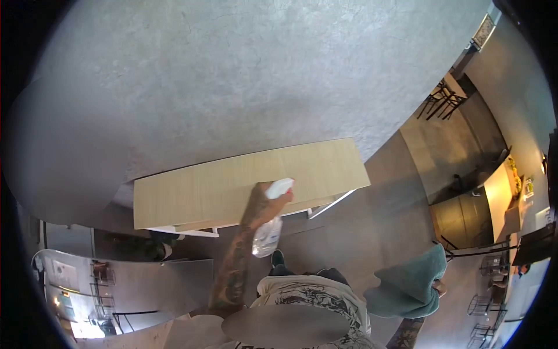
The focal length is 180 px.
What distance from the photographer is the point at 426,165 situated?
1730 mm

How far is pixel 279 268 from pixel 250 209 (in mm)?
615

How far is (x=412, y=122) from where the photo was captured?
209.0cm

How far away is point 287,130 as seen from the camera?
1.710ft

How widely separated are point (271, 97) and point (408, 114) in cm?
53.1

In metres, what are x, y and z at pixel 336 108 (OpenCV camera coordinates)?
(0.134, -0.187, 0.473)

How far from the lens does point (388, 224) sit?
1.552 meters

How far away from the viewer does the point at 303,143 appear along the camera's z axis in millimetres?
603

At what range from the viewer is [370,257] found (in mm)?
1626

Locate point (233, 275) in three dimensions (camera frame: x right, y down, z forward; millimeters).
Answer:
(-122, 222, 333)

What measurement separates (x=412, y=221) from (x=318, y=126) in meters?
1.667

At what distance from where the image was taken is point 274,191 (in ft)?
1.282

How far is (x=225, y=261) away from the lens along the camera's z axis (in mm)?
337

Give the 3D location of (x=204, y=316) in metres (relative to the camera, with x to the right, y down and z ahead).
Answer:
(-0.182, 0.304, 0.255)

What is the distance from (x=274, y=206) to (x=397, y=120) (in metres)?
0.563

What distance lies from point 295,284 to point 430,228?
1911mm

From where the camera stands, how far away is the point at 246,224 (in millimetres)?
352

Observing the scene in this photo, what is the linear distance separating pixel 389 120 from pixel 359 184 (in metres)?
0.270
